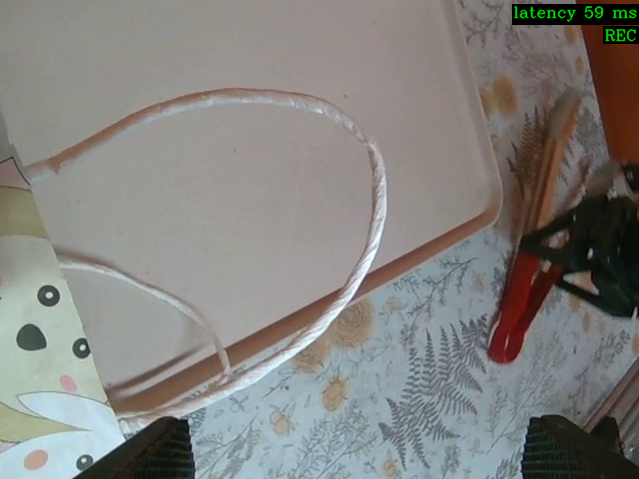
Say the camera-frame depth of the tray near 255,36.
0.339 metres.
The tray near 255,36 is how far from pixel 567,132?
0.372 metres.
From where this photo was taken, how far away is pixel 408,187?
0.411 metres.
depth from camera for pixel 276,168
0.339 metres.
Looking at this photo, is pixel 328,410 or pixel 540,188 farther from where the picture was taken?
Pixel 540,188.
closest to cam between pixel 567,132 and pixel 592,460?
Pixel 592,460.
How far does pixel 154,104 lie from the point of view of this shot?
0.295 metres.
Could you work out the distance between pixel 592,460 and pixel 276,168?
0.289 metres.
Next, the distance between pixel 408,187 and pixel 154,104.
0.202 metres.
